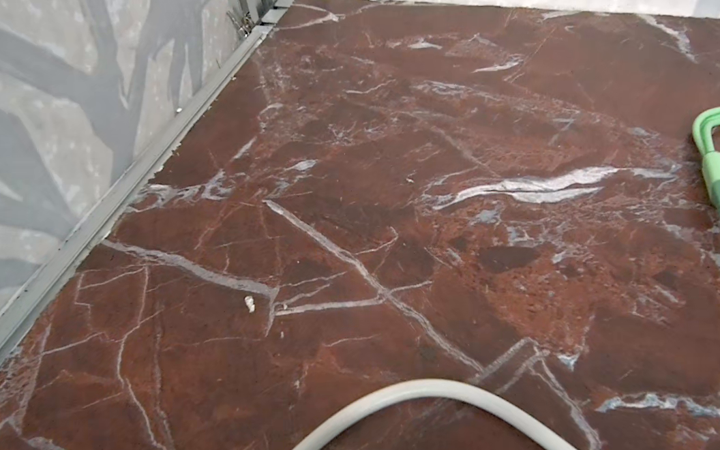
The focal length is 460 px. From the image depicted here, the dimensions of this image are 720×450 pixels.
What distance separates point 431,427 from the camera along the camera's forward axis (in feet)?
0.56

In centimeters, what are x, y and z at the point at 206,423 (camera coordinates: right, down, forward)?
(-6.0, 7.3, 17.9)

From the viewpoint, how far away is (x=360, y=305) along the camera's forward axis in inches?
8.16

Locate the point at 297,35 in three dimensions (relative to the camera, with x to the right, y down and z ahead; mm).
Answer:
(-50, -142, 372)

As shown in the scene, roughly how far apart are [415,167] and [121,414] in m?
0.18

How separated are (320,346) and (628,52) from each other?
11.03 inches

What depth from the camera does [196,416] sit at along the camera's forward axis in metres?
0.18

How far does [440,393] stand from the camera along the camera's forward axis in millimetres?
177

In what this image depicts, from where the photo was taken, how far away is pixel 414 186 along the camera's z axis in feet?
0.82

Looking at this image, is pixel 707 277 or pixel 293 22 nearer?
pixel 707 277

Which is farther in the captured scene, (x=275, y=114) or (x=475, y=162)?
(x=275, y=114)

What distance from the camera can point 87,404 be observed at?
188 mm

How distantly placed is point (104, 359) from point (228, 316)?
56 millimetres

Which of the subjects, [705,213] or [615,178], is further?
[615,178]

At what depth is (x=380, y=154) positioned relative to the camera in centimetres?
27.2

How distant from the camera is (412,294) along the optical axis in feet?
0.68

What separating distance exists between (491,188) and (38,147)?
283 millimetres
